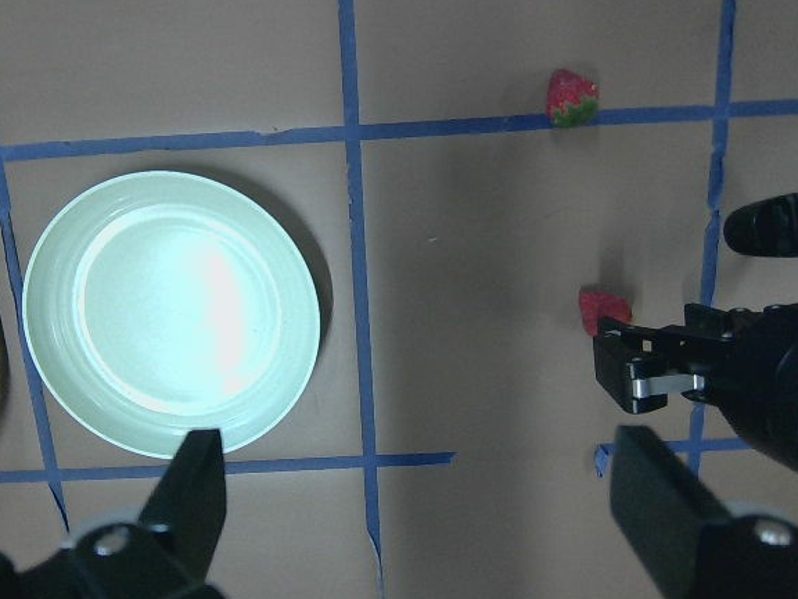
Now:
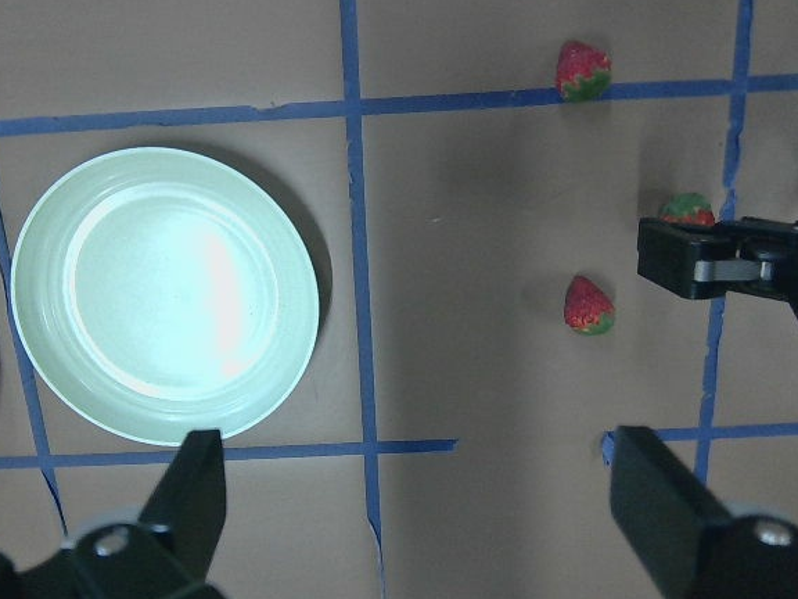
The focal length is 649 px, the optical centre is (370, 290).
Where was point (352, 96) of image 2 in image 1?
[351, 122]
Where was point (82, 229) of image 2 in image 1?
[91, 249]
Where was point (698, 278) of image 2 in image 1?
moved
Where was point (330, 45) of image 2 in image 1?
[330, 73]
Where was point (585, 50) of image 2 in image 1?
[573, 79]
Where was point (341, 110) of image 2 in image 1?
[341, 135]
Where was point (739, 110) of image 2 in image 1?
[721, 134]
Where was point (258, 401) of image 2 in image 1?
[261, 415]
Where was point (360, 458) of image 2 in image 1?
[360, 471]
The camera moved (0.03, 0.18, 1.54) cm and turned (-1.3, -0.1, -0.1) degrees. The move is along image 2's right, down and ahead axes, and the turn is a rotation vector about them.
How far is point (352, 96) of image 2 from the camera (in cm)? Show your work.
Same point in image 1: (351, 122)
Lens distortion: small
Without the rotation = (351, 122) rotated by (1.3, 0.1, 0.1) degrees = (352, 106)
Shift in y = 106 − 96 = 10 px
Pixels from centre = 106 − 290 = -184 px
Depth = (focal length × move down − pixels from centre × move ahead) ÷ shift = (649 × 0.18 − (-184) × 1.54) ÷ 10 = (116.82 − (-283.36)) ÷ 10 = 400.18 ÷ 10 = 40.0 cm
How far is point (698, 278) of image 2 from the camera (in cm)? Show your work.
Same point in image 1: it moved, so can't triangulate
Depth ≈ 31.4 cm
